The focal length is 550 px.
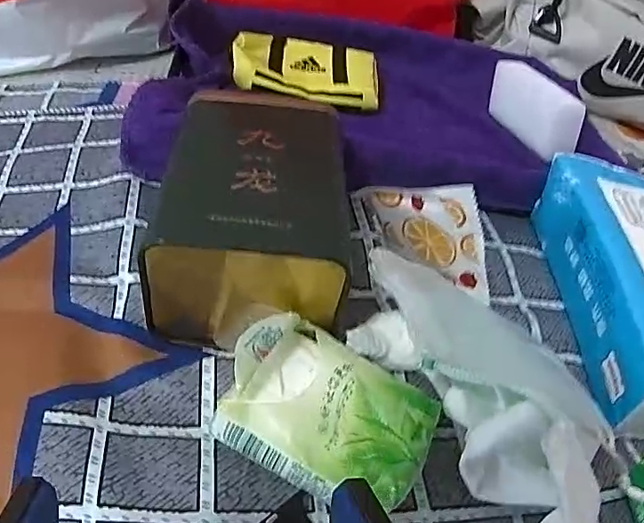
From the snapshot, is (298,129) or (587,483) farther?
(298,129)

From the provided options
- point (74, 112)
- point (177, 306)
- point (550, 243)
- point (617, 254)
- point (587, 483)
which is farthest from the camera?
point (74, 112)

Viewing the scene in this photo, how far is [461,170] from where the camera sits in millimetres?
321

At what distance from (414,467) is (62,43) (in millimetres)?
381

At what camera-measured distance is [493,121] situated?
431 mm

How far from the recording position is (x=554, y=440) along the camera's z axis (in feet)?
0.575

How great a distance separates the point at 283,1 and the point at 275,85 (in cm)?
13.3

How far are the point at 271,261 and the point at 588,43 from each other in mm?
454

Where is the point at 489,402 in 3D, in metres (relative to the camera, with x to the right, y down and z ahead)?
(0.065, 0.050, 0.194)

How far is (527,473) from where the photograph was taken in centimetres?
18.4

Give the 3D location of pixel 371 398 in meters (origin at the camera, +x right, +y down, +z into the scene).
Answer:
(0.019, 0.051, 0.201)

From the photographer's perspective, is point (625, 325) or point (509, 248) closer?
point (625, 325)

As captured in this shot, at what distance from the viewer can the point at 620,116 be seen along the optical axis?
1.703ft

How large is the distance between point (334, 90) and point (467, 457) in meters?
0.274

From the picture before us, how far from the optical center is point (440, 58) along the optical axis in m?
0.472

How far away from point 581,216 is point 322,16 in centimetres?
28.7

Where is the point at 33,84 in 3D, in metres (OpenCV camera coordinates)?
(-0.213, -0.146, 0.368)

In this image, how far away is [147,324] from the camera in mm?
228

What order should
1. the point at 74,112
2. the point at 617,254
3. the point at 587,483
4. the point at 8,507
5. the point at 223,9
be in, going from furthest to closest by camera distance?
the point at 223,9 > the point at 74,112 > the point at 617,254 > the point at 587,483 > the point at 8,507

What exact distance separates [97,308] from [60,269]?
0.034m

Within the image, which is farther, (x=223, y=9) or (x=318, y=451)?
(x=223, y=9)

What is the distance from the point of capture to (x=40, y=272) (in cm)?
24.6

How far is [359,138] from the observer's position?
31.0 centimetres
